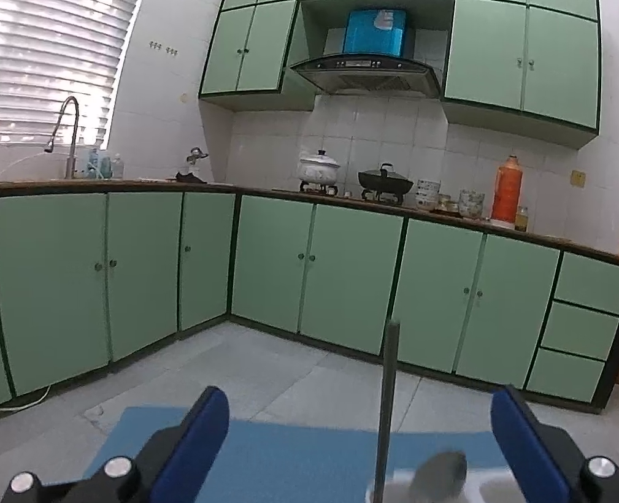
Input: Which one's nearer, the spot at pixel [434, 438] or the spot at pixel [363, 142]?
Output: spot at pixel [434, 438]
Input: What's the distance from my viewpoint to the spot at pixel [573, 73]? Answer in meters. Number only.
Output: 1.34
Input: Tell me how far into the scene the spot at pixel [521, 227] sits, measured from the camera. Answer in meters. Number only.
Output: 1.59
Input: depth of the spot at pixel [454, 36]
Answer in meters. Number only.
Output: 1.58
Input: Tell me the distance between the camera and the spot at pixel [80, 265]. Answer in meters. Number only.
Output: 1.22
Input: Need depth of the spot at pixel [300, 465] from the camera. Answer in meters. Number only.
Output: 0.38
